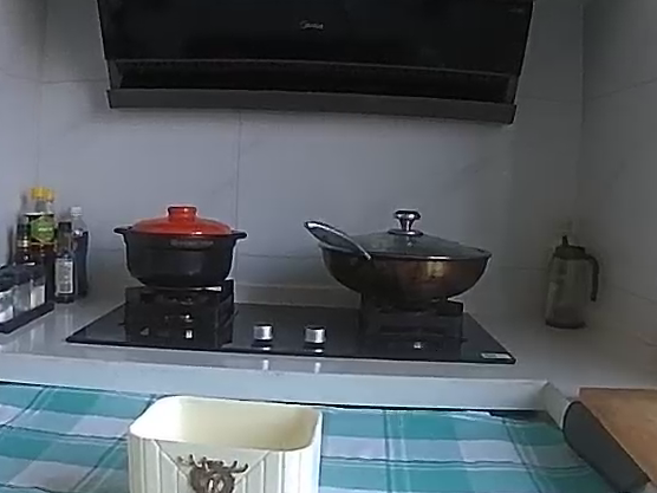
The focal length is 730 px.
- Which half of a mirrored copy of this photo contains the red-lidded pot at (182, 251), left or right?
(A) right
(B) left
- A
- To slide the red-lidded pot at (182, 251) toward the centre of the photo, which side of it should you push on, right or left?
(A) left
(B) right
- A
